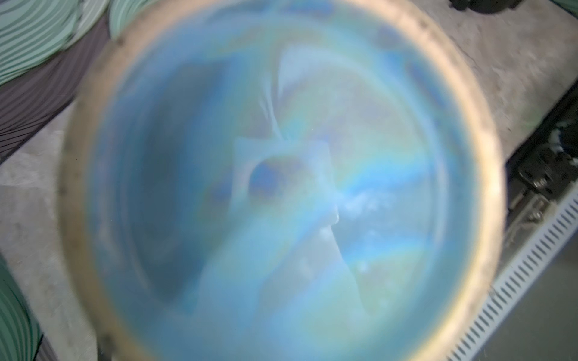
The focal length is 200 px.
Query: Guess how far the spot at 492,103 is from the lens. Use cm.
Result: around 38.2 centimetres
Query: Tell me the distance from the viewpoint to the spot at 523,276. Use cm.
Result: around 32.4 centimetres
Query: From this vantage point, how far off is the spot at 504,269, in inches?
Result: around 12.9 inches
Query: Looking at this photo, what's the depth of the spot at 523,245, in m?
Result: around 0.331 metres
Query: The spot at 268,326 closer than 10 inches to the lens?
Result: yes
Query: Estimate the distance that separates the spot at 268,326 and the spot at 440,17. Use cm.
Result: around 60.6 centimetres
